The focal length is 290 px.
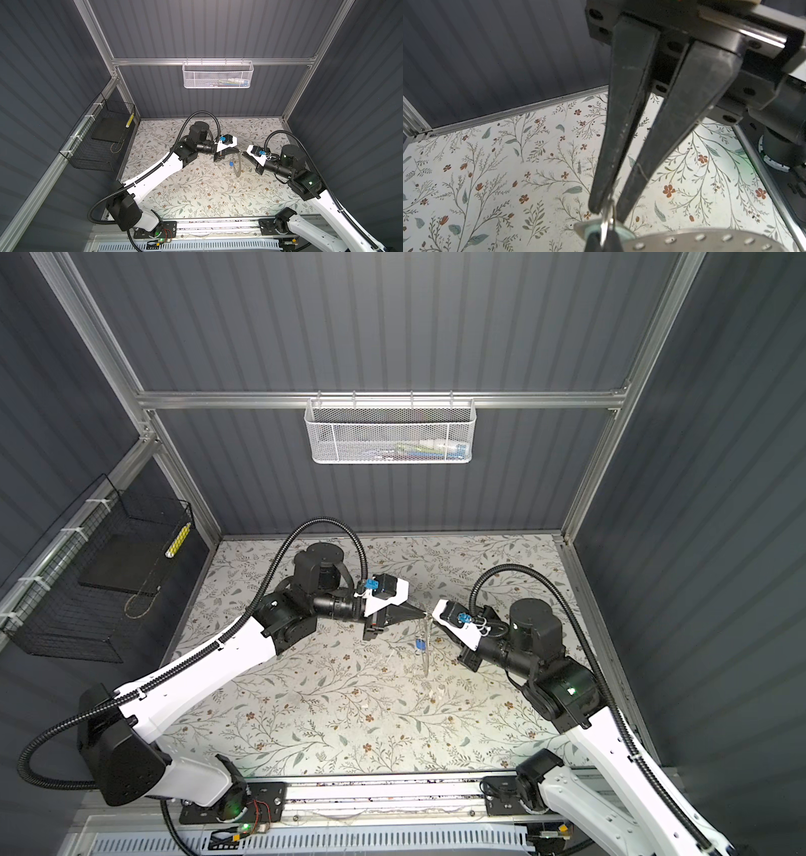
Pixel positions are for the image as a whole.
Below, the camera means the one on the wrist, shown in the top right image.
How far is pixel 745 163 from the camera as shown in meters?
0.472

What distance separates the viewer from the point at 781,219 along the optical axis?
41.4cm

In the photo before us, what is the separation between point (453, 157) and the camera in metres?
0.638

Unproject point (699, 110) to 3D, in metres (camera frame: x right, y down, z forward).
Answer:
(0.038, -0.006, 0.118)

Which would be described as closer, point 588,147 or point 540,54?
point 588,147

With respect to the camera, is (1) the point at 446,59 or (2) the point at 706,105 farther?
(1) the point at 446,59

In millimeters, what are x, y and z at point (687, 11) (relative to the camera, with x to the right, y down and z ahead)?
(36, -47, 121)

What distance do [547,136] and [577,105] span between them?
0.297ft

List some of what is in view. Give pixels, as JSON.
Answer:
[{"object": "whitish-headed key", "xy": [588, 229]}]

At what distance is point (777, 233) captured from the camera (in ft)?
1.331

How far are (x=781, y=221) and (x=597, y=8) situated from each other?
1.331ft

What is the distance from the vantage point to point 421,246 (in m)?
0.519

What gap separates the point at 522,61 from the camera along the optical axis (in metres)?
0.663

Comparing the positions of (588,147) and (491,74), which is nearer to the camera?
(588,147)

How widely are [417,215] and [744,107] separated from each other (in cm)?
60.8

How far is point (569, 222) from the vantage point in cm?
48.3

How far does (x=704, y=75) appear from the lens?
0.381 feet

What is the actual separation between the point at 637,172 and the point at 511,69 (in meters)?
0.618
